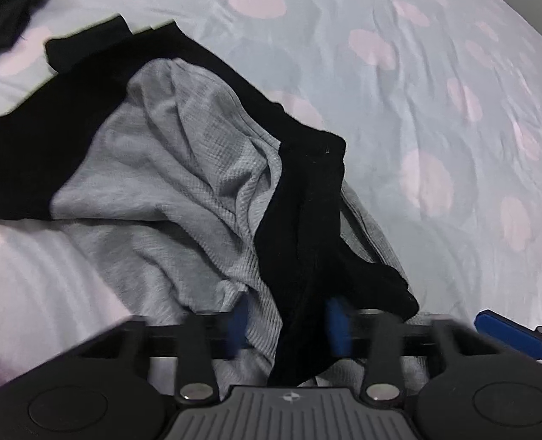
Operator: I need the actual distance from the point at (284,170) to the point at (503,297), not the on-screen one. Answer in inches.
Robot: 10.6
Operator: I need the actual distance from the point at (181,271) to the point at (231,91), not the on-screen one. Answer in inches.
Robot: 4.6
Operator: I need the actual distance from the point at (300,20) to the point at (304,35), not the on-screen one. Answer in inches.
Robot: 1.1
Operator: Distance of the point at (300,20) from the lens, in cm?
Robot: 30.9
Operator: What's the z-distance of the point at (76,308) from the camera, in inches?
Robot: 6.8
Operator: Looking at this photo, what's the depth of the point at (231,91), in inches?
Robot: 7.6
